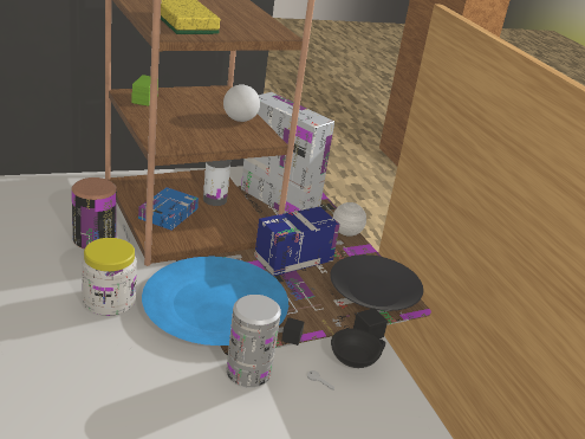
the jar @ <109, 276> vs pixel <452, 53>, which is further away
pixel <452, 53>
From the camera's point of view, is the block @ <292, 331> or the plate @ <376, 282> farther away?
plate
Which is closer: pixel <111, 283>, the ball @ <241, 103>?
pixel <111, 283>
